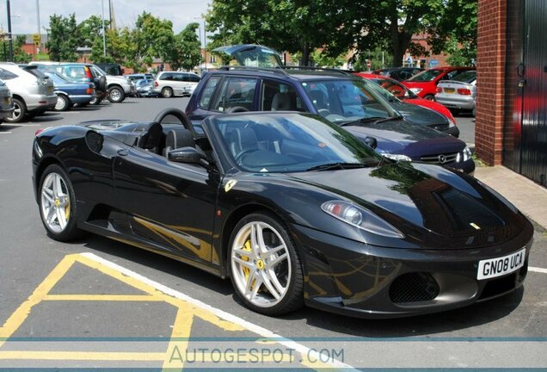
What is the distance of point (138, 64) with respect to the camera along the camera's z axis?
78062 mm

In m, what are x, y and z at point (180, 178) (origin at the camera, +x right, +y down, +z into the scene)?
(-0.68, -0.05, 5.04)

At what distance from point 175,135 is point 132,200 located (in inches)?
24.8

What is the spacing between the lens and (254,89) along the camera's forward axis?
876 centimetres

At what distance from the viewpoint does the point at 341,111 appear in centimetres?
873

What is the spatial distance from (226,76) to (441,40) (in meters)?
27.2

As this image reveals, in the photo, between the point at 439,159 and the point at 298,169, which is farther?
the point at 439,159

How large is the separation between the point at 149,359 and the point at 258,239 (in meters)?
1.05

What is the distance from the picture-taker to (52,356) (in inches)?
151

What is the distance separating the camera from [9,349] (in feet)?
13.0

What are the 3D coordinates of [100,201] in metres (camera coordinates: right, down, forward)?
(-1.45, 0.13, 5.83)

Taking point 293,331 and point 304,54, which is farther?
point 304,54

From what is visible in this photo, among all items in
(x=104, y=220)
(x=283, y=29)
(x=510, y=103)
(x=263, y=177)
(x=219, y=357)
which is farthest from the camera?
(x=283, y=29)

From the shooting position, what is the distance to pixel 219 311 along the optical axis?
4539 mm

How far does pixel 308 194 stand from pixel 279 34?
41298 millimetres

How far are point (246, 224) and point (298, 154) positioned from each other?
2.81 feet

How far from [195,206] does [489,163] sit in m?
7.09

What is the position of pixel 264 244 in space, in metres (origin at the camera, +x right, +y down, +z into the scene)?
(-0.06, 0.37, 4.40)

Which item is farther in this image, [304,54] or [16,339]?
[304,54]

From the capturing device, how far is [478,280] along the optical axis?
13.2ft

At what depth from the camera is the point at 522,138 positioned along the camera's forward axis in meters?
9.68

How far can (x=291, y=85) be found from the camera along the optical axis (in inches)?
338

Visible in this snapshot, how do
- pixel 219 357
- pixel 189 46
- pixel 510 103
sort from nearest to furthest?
pixel 219 357 → pixel 510 103 → pixel 189 46
